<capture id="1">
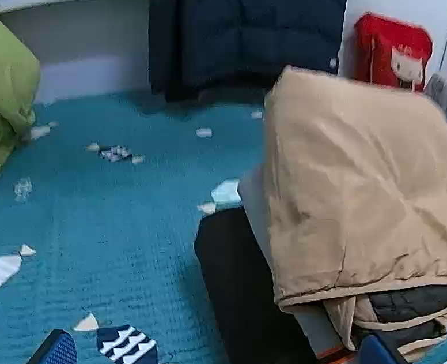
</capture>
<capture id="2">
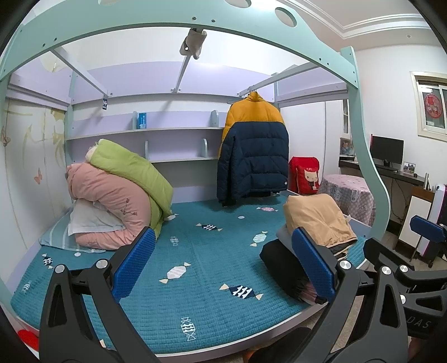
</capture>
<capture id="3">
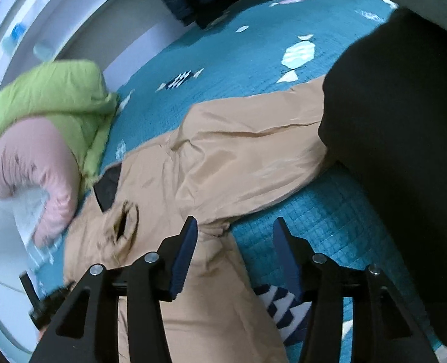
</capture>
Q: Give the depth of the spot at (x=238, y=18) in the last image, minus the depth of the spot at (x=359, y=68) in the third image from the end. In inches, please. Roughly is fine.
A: -37
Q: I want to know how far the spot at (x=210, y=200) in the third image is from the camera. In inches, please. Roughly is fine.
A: 8
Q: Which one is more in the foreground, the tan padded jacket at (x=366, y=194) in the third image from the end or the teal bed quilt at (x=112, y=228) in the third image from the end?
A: tan padded jacket
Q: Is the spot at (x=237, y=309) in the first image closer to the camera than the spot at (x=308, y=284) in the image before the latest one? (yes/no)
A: Yes
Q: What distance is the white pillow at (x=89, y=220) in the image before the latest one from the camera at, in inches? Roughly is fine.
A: 27
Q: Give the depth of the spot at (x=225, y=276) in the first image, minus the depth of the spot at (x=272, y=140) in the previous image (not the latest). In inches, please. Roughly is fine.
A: -34
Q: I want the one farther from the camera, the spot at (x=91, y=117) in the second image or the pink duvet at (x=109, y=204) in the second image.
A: spot at (x=91, y=117) in the second image
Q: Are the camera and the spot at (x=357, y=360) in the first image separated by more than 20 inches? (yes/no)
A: No
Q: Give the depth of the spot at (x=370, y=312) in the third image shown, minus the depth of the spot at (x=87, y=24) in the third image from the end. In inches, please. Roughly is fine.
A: -41
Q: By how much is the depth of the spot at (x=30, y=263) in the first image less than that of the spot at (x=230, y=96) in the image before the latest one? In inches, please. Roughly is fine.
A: 33
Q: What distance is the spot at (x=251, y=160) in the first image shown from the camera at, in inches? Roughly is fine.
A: 34
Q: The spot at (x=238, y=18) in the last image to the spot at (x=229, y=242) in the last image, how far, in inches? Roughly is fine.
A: 29
